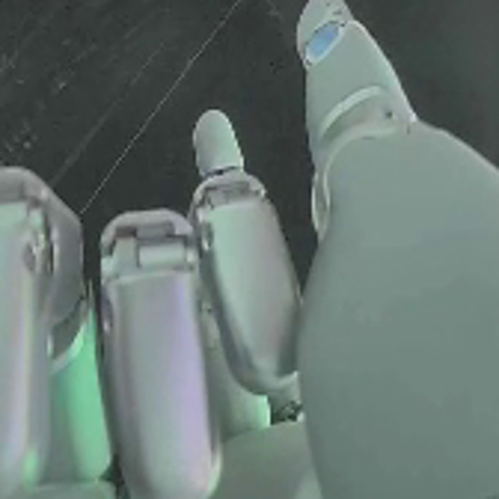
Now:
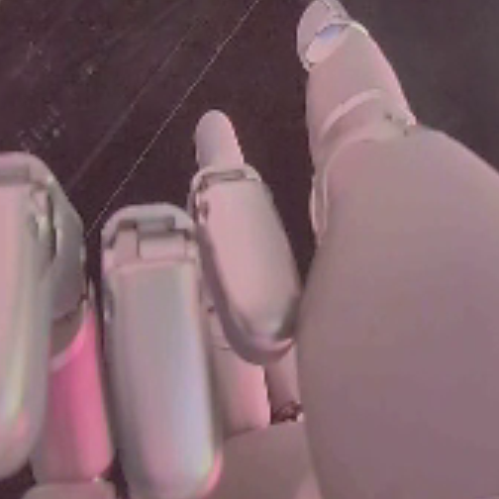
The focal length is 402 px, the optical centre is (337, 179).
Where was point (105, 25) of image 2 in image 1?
[78, 39]
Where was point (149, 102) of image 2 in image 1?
[121, 116]
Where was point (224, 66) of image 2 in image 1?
[195, 79]
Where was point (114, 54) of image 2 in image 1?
[86, 68]
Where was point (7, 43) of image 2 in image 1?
out of view
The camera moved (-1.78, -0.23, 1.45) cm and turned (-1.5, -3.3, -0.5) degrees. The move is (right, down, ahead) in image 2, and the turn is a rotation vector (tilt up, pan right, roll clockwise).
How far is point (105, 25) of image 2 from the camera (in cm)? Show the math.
Same point in image 1: (78, 39)
Lens distortion: too large to triangulate
Estimated depth ≈ 69.9 cm
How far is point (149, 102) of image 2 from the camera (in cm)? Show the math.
Same point in image 1: (121, 116)
Lens distortion: too large to triangulate
Estimated depth ≈ 75.0 cm
